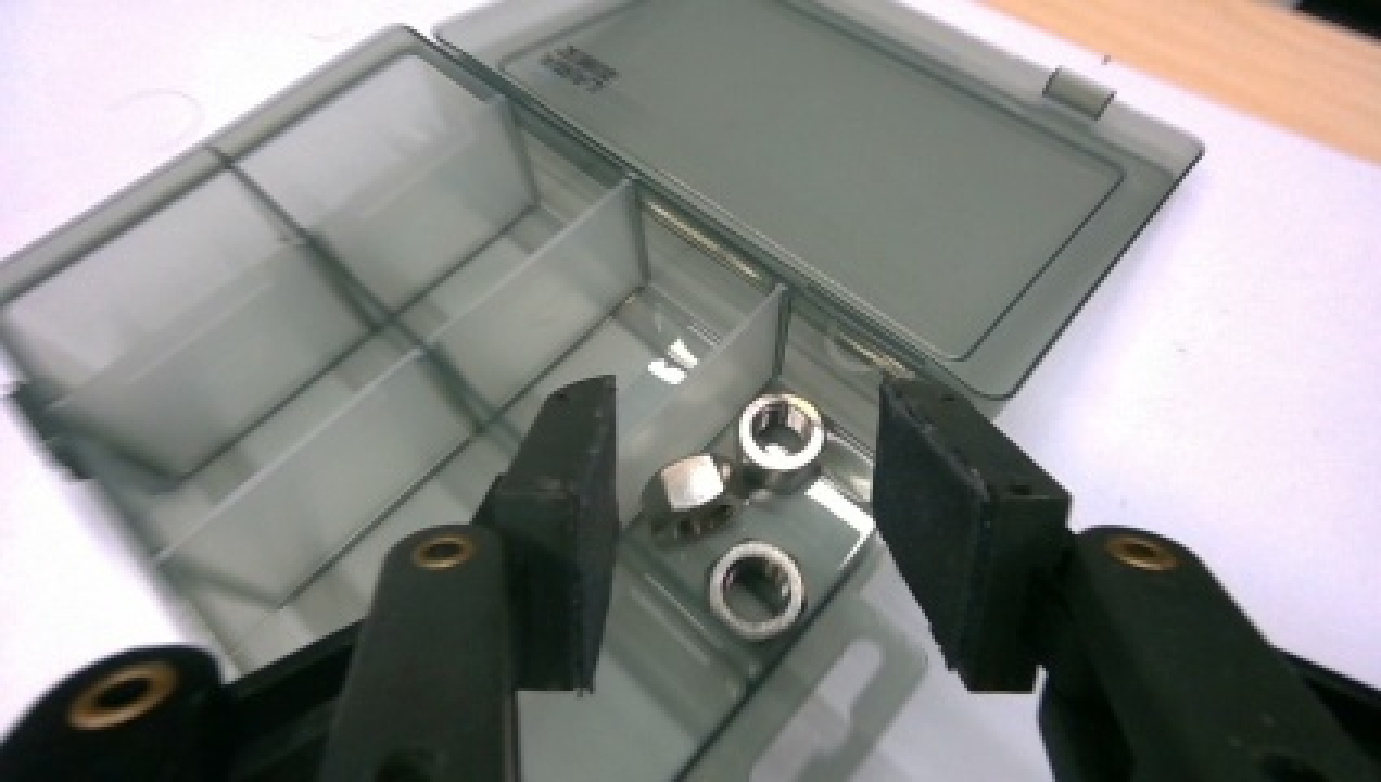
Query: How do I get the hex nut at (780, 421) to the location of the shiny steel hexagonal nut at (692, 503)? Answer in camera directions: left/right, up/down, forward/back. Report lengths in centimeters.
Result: 2.2 left, then 1.8 down, then 1.8 back
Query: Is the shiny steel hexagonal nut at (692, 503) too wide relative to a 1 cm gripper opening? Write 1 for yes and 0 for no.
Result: 1
